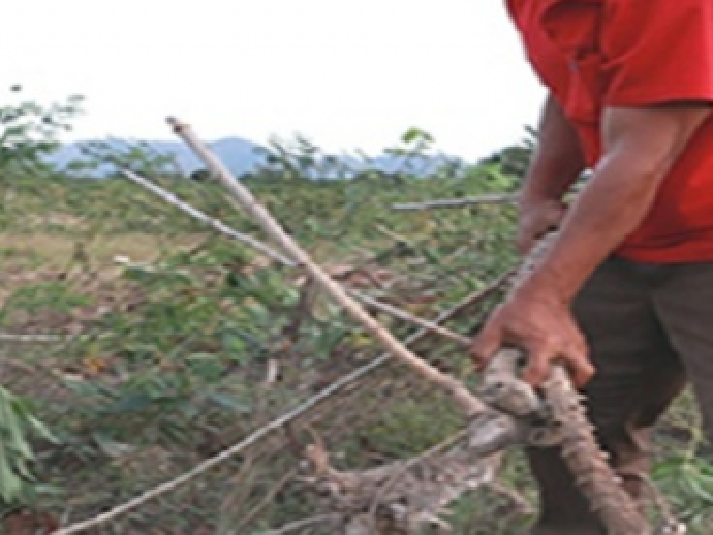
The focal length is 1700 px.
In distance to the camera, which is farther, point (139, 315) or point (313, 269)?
point (139, 315)

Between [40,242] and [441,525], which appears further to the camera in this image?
[40,242]

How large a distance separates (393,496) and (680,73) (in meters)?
0.69

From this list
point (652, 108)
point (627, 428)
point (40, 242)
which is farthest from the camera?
point (40, 242)

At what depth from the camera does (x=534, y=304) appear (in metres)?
2.29

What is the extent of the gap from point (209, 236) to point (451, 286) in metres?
0.59

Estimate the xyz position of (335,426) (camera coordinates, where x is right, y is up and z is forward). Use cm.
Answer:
(-4, -34, 368)

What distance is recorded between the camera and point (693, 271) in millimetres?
2599

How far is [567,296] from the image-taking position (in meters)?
2.32

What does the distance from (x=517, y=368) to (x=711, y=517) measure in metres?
1.28

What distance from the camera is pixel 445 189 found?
13.9ft

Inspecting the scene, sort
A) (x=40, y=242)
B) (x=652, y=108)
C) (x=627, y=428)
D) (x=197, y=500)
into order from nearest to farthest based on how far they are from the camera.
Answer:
(x=652, y=108), (x=627, y=428), (x=197, y=500), (x=40, y=242)

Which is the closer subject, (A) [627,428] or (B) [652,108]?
(B) [652,108]

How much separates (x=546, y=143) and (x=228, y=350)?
120 centimetres

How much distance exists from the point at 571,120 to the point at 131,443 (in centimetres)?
159

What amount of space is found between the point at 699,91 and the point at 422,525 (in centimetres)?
69

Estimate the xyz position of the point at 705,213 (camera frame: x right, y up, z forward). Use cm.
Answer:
(50, 8, 251)

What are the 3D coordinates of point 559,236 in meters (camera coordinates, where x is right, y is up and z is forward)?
(0.27, 0.04, 2.35)

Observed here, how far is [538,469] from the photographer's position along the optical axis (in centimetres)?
295

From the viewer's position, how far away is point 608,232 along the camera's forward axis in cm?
232

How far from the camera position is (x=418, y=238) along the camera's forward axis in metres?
4.17

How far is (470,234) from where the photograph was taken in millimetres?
4117

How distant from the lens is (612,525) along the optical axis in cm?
235
